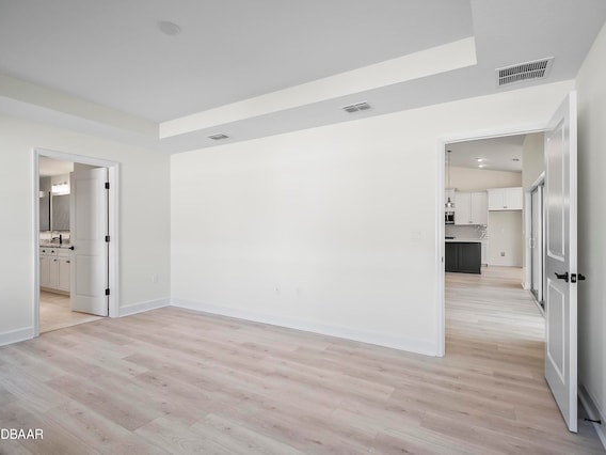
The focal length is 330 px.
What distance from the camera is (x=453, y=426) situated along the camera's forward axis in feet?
7.10

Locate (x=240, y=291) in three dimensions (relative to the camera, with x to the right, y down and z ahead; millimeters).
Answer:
(-921, 935, 4789)

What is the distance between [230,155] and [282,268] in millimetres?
1891

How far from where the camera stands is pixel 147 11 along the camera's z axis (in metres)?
2.27

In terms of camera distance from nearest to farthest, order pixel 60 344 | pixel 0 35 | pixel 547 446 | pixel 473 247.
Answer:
1. pixel 547 446
2. pixel 0 35
3. pixel 60 344
4. pixel 473 247

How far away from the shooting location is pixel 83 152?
4.36 meters

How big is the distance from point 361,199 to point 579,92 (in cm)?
207

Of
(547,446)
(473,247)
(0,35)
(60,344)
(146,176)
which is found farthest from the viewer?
(473,247)

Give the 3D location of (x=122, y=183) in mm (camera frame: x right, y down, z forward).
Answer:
(-2713, -664, 4851)

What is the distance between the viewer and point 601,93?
83.6 inches

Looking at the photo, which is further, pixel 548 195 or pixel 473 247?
pixel 473 247

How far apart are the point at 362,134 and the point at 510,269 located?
877 cm

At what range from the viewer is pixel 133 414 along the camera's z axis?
2.27 metres

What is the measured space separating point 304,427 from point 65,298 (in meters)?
5.85

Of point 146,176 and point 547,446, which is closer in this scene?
point 547,446

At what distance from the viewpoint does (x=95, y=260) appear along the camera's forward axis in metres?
4.84

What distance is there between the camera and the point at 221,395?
255 centimetres

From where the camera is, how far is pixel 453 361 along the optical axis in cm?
322

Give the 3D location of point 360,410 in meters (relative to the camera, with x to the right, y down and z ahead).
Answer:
(0.41, 1.32, 2.35)

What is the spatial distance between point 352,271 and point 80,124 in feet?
12.4

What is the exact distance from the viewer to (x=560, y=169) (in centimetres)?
238

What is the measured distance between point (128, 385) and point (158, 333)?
53.4 inches

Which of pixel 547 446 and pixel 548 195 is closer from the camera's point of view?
pixel 547 446
